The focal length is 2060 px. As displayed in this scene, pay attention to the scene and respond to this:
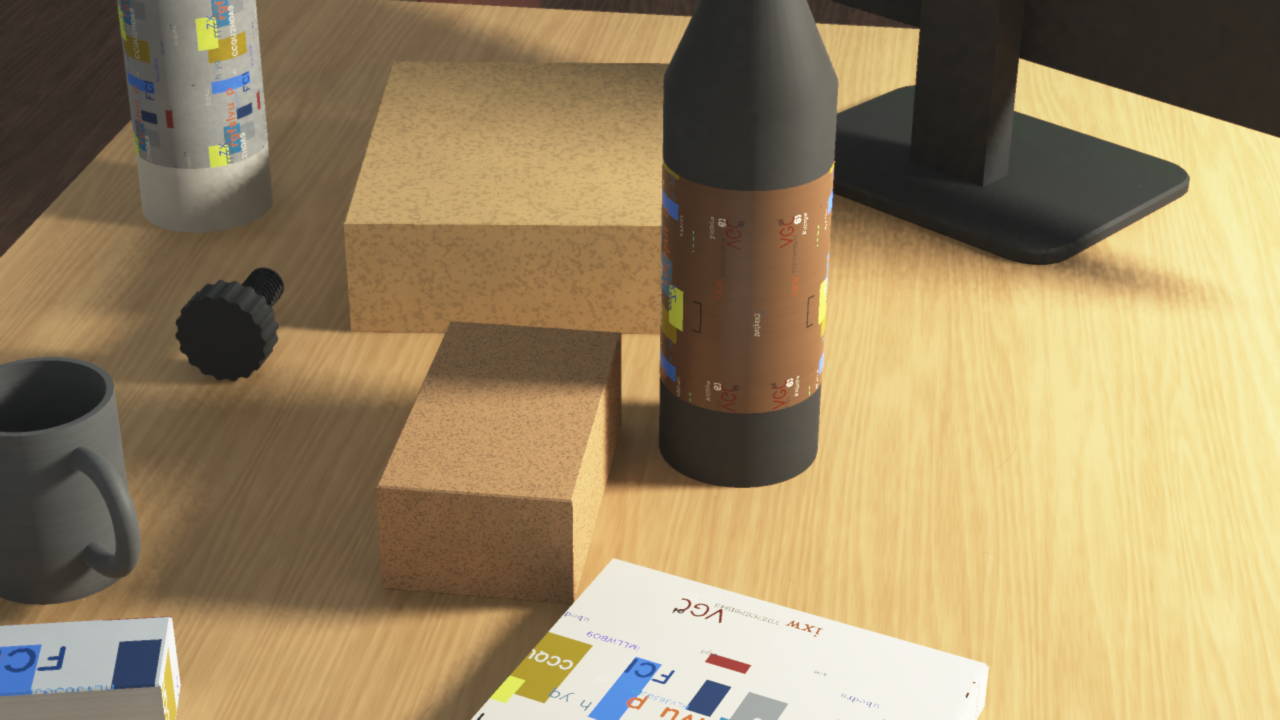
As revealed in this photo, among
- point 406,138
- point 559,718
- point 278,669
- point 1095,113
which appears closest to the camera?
point 559,718

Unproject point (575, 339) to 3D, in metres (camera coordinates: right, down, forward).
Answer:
(-0.030, -0.010, 0.966)

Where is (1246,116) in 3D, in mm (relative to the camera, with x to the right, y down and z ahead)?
(328, -132, 1114)

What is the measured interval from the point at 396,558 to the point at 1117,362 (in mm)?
405

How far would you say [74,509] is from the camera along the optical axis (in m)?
0.852

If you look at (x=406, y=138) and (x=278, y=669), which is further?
(x=406, y=138)

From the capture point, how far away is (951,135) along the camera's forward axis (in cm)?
122.9

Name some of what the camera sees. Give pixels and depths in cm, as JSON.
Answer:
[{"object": "bolt", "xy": [231, 325], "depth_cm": 101.9}, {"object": "mug", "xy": [62, 483], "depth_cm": 84.3}]

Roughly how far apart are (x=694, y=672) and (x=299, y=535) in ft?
0.699

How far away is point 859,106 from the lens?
1.337 meters

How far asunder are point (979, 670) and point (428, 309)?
395 mm

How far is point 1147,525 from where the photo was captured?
0.926 metres

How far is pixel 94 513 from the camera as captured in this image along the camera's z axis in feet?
2.820

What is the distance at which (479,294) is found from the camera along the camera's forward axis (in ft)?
3.512

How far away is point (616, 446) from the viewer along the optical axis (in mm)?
983

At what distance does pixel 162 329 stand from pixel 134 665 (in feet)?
1.120

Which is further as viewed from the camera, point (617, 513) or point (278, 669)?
point (617, 513)

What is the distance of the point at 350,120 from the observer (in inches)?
52.63
